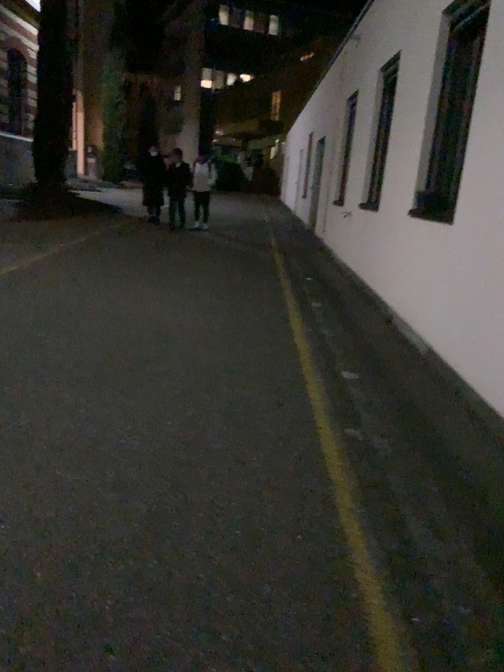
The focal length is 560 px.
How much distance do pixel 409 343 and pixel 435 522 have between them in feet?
8.45

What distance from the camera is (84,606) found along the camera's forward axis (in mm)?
1779

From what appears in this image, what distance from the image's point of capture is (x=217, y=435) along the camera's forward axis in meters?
3.01

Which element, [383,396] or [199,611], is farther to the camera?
[383,396]

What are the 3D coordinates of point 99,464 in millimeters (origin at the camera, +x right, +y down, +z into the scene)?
(-701, 631, 2592)

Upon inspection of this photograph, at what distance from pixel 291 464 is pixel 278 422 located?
474 millimetres

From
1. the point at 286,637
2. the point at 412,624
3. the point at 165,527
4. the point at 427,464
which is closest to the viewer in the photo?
the point at 286,637

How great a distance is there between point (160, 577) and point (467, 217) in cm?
313

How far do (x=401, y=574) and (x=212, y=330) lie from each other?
3023 mm

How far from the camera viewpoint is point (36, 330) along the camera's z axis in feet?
14.2

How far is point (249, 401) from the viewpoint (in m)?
3.48

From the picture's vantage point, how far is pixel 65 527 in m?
2.13

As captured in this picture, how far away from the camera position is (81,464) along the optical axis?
8.45 ft

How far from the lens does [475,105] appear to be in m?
3.87

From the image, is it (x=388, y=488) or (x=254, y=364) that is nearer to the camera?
(x=388, y=488)

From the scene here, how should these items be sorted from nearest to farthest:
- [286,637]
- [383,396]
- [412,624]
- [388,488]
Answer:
[286,637] < [412,624] < [388,488] < [383,396]

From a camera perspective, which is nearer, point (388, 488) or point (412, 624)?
point (412, 624)

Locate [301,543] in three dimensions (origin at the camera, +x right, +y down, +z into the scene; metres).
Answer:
(0.20, 0.84, 2.19)

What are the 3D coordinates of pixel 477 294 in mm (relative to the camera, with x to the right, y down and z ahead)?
(1490, -227, 3672)

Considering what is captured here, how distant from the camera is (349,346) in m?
4.66

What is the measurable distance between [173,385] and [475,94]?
9.46ft

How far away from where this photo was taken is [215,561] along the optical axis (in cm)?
204

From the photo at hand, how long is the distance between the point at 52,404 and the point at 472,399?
8.40ft
